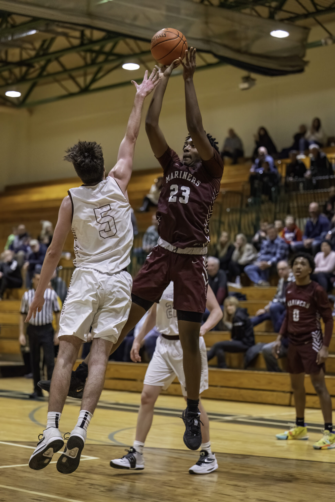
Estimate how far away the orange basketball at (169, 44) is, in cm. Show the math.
Endpoints: (168, 27), (168, 65)
Real size ≈ 25.6 cm
Apparent size = 65 - 27 = 38 px
Focal length ≈ 640 px
Depth = focal length * real size / apparent size = 640 * 25.6 / 38 = 431.2 cm
